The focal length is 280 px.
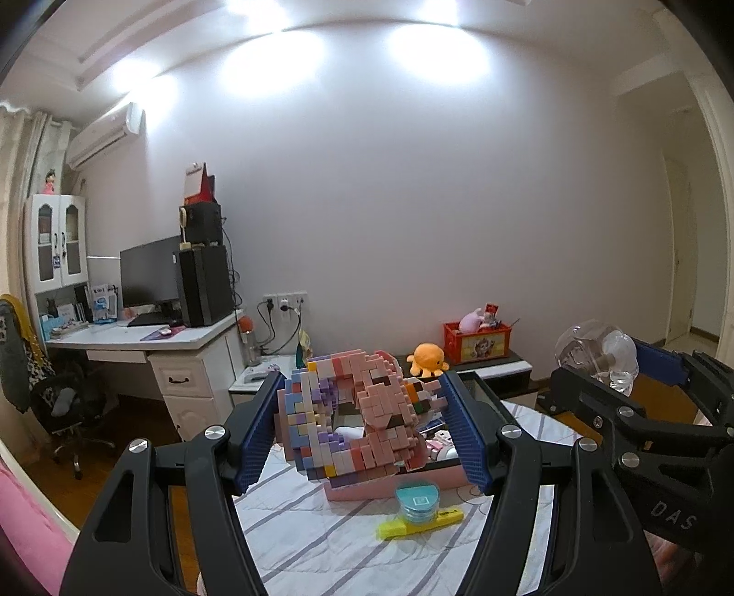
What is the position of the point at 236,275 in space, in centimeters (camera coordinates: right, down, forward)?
(-68.5, -14.5, 145.9)

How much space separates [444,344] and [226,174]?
156.0 cm

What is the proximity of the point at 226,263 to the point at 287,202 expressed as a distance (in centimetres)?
45.2

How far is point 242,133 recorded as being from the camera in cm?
130.7

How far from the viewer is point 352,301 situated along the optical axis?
4.916 feet

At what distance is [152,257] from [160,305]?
11.49 inches

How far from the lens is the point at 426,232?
144.0 centimetres

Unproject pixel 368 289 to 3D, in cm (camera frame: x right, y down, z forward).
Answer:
(4.3, -6.3, 148.9)

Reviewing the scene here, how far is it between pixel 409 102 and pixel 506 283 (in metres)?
1.19

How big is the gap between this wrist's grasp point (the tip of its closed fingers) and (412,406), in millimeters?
43

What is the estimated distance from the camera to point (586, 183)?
1.38 meters

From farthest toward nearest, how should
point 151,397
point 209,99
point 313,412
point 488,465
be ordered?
point 151,397
point 209,99
point 313,412
point 488,465

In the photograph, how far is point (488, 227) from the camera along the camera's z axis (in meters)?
1.44

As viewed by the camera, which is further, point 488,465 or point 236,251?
point 236,251

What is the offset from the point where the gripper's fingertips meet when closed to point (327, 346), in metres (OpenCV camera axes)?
(-0.179, 0.210, 1.412)

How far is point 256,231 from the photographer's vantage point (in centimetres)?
141.8

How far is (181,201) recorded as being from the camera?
53.93 inches

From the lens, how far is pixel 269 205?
1.39 m

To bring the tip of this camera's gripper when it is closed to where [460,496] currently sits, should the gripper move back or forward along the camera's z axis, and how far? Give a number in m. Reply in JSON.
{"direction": "forward", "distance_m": 0.156}

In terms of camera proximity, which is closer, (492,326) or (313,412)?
(313,412)

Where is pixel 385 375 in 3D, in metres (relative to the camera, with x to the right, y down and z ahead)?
(0.009, 0.027, 0.100)

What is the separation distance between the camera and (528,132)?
132.2 cm

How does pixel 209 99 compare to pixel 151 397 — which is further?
pixel 151 397

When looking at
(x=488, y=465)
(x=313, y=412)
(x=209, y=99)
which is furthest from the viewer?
(x=209, y=99)

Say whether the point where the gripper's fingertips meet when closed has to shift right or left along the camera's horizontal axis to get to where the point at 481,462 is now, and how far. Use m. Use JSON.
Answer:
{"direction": "right", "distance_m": 0.035}

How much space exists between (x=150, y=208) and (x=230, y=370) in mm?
1176

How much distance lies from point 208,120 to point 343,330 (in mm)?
1531
